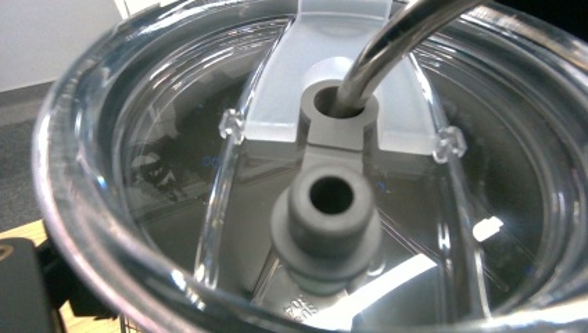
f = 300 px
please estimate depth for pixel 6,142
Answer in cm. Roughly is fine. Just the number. 126
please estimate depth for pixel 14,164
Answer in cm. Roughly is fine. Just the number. 118
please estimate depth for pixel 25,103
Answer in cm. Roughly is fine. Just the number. 141
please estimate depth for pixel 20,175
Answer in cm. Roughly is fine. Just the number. 115
